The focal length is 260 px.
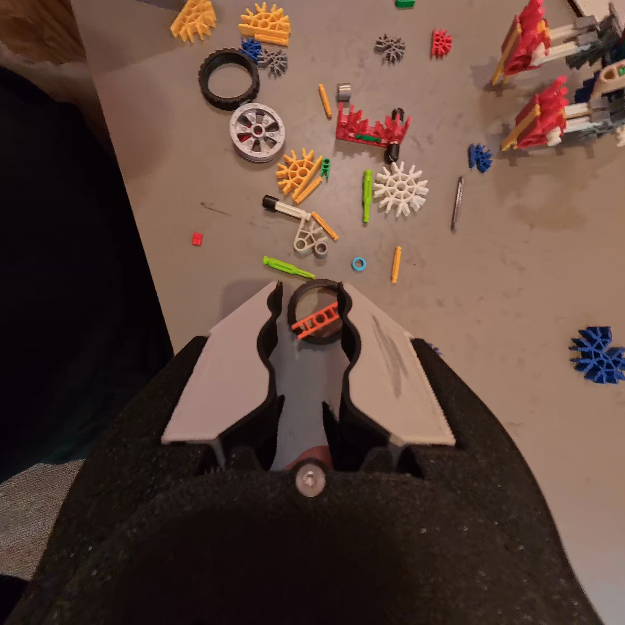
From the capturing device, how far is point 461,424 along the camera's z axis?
66mm

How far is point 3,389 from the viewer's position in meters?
0.161

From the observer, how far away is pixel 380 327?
10.0 centimetres

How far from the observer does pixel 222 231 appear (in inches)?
7.37

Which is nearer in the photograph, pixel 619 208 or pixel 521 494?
pixel 521 494

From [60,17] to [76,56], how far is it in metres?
0.063

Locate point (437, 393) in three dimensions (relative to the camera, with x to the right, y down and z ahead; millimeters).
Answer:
(35, 23, 74)

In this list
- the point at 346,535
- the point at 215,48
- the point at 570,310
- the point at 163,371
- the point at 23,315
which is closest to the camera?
the point at 346,535

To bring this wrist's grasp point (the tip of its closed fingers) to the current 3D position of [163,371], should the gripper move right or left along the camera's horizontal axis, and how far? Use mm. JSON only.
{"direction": "left", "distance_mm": 46}

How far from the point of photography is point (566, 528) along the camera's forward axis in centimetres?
16.5

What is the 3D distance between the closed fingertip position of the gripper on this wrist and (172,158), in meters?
0.148

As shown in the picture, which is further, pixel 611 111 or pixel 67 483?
pixel 67 483

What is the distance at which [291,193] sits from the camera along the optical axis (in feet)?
0.625

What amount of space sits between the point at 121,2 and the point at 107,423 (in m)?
0.368

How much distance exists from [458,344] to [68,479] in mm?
1218

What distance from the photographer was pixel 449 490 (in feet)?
0.175

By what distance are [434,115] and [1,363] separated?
1.083 ft

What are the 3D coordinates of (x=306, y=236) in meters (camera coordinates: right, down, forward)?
(-0.005, -0.054, 0.187)

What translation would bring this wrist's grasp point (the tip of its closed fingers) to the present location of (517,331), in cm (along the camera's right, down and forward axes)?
(14.0, 2.8, 2.7)

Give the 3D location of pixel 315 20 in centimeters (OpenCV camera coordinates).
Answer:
(0.2, -22.7, 20.4)

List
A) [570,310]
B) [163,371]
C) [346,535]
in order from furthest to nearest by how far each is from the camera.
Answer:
1. [570,310]
2. [163,371]
3. [346,535]

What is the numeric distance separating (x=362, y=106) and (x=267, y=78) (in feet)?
0.248

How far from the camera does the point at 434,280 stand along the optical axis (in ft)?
0.602

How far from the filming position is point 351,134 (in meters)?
0.191

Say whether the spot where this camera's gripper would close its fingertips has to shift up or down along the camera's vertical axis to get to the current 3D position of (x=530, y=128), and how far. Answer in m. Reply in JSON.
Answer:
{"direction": "up", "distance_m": 0.099}

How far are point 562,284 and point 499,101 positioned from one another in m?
0.144

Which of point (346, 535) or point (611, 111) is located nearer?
point (346, 535)
